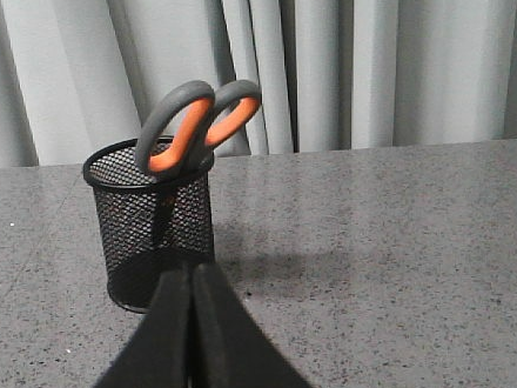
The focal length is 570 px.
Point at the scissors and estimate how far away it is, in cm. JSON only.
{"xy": [201, 134], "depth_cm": 32.6}
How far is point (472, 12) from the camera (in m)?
0.577
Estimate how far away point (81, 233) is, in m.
0.499
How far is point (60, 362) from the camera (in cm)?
34.9
